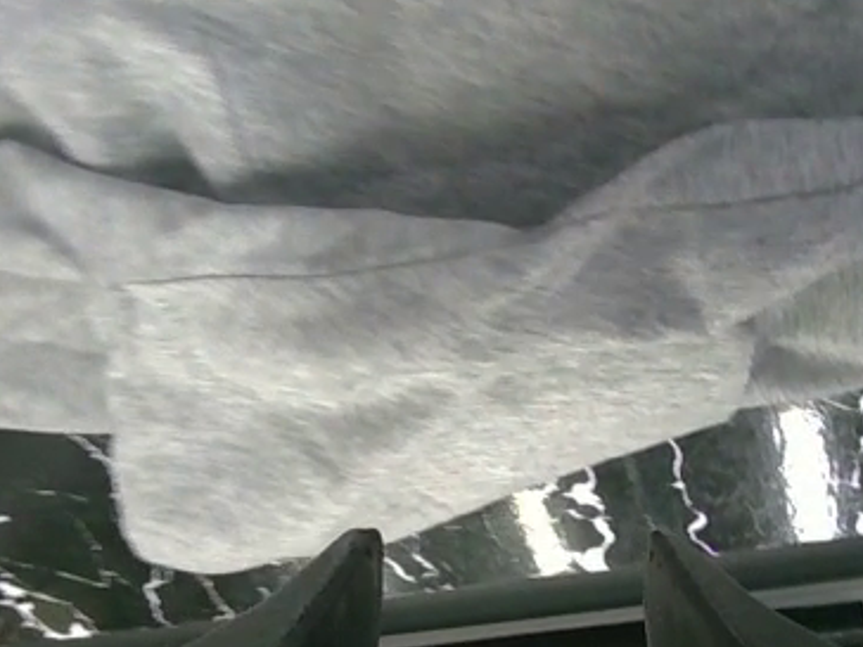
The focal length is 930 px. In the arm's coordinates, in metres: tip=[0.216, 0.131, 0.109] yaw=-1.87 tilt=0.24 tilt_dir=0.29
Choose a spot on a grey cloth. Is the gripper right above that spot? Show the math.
Grey cloth: pixel (397, 188)
Going straight down, the gripper lands at: (553, 321)
Error right in the picture ≈ -0.041 m
Error up in the picture ≈ 0.015 m
Picture right, in the arm's axes = (cos(yaw), sin(yaw)) = (cos(-1.87), sin(-1.87)) = (-0.295, -0.956)
Picture up, in the arm's axes = (-sin(yaw), cos(yaw)) = (0.956, -0.295)
Move = error right × picture right + error up × picture up = -0.041 × (-0.295, -0.956) + 0.015 × (0.956, -0.295) = (0.026, 0.035) m
Target = tip + move = (0.216, 0.131) + (0.026, 0.035) = (0.242, 0.166) m
Length of the move = √(0.026² + 0.035²) = 0.044 m
Lined up (within 0.02 m)? 0.044 ≥ 0.02, so no
